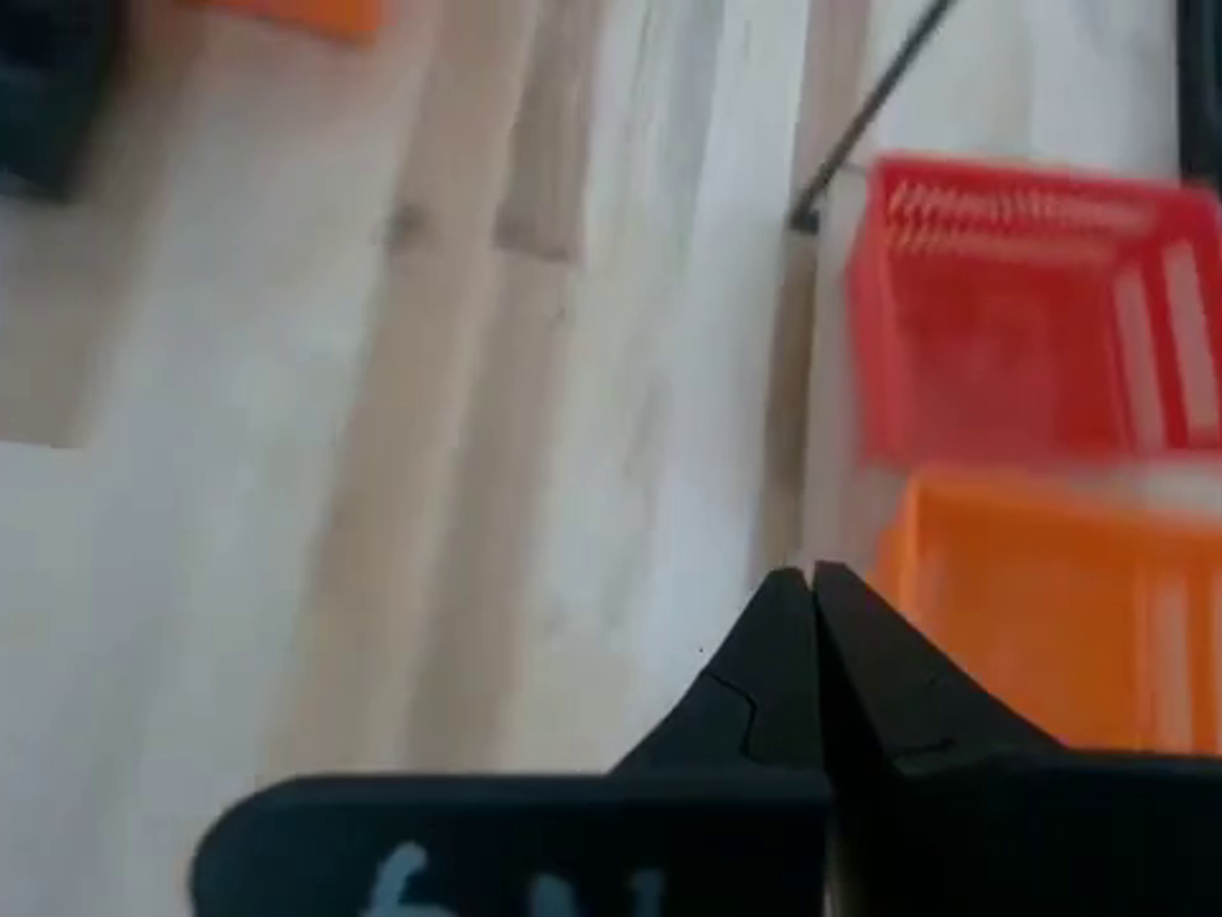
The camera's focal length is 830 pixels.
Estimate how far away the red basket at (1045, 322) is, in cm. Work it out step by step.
Actual size ≈ 12.0 cm
Edge pixels: (1052, 175), (1054, 461)
Apparent size = √((1054 - 1052)² + (461 - 175)²) = 286 px
Distance = focal length × actual size / apparent size = 830 × 12.0 / 286 = 34.8 cm
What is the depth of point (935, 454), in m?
0.351
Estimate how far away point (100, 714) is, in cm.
29.1
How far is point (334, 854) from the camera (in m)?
0.036
